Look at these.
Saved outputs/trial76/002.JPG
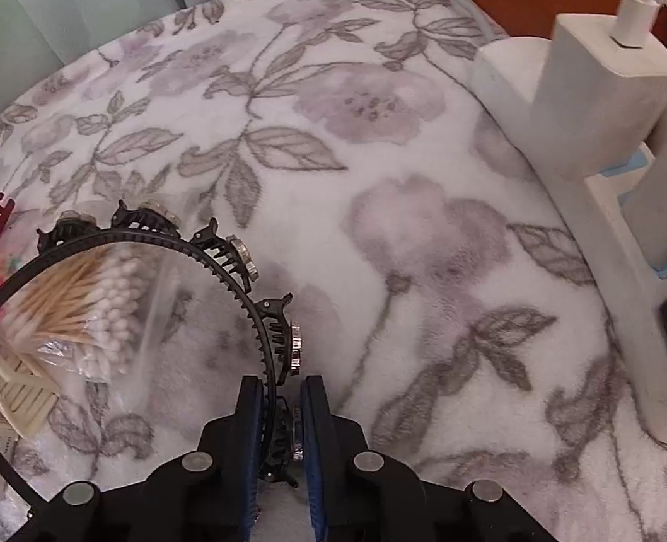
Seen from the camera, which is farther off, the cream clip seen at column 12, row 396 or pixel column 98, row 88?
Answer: pixel column 98, row 88
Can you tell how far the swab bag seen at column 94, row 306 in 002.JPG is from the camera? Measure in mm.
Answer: 124
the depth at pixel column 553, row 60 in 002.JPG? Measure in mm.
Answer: 89
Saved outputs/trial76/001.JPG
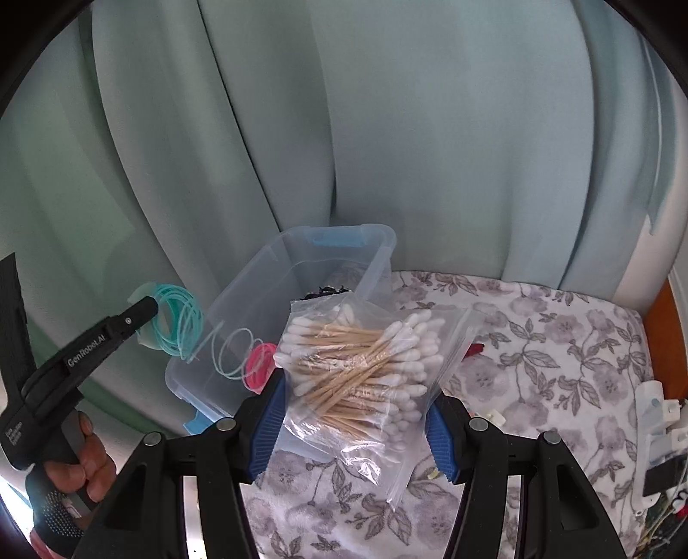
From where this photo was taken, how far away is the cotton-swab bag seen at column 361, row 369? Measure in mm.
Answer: 112
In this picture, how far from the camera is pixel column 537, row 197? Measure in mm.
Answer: 251
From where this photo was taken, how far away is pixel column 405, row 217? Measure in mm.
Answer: 379
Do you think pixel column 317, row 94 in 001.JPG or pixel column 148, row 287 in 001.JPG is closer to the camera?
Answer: pixel column 148, row 287 in 001.JPG
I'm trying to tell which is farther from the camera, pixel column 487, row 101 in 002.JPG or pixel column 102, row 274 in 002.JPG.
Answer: pixel column 487, row 101 in 002.JPG
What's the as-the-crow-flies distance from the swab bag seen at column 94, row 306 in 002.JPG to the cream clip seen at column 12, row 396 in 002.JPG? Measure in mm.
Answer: 60
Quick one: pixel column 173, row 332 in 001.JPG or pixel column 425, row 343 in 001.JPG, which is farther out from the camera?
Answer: pixel column 173, row 332 in 001.JPG
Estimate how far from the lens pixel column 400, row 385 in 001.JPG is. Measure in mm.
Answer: 106
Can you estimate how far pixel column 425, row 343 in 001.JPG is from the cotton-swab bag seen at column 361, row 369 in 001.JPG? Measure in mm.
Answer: 30
